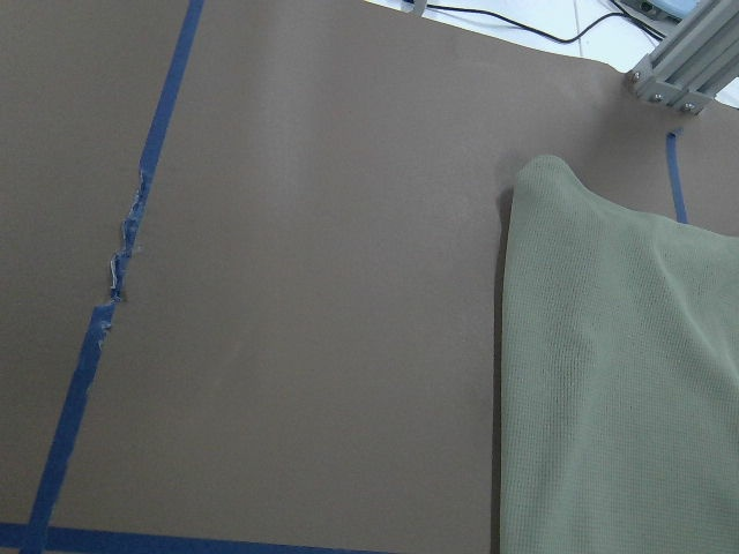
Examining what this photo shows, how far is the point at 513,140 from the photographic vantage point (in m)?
0.415

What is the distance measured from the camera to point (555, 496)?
0.309 meters

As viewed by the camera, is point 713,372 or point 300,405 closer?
point 300,405

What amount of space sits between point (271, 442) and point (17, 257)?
169 millimetres

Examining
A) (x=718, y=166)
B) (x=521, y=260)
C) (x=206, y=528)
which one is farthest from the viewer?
(x=718, y=166)

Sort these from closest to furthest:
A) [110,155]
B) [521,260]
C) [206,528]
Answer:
[206,528] < [110,155] < [521,260]

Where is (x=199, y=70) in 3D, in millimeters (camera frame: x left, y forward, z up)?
(116, 365, 142)

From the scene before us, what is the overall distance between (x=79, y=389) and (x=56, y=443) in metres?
0.027

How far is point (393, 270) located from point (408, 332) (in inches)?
1.66

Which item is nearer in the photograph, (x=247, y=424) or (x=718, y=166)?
(x=247, y=424)

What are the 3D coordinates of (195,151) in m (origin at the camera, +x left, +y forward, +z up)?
(0.110, 0.340, 0.081)

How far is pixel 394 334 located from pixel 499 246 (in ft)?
0.344

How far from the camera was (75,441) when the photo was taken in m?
0.261

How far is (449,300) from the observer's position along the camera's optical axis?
346 mm

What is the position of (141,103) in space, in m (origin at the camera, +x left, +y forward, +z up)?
(0.146, 0.344, 0.113)

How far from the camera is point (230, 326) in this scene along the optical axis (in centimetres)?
30.3

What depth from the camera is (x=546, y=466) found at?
0.315 m

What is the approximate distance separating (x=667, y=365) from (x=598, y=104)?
0.227 metres

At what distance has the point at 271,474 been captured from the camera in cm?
27.8

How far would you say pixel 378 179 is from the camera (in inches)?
14.48

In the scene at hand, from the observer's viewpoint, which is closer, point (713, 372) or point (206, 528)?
point (206, 528)

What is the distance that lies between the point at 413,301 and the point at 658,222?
0.221 metres

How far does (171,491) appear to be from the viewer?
26.4 centimetres
